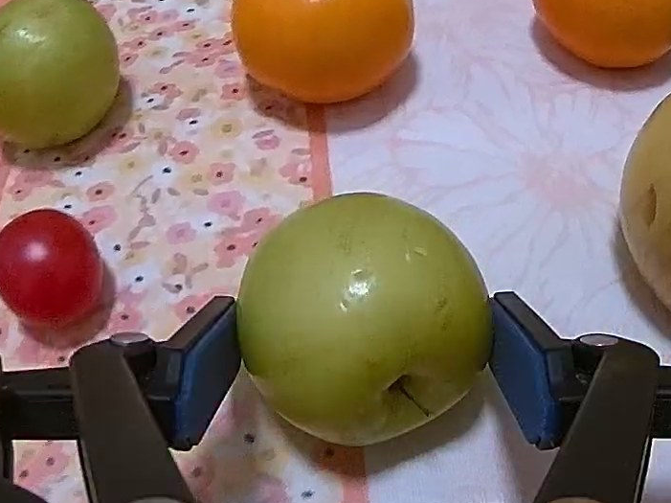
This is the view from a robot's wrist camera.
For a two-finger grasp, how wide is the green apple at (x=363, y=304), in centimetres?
4.9

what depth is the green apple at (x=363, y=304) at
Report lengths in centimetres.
12.6

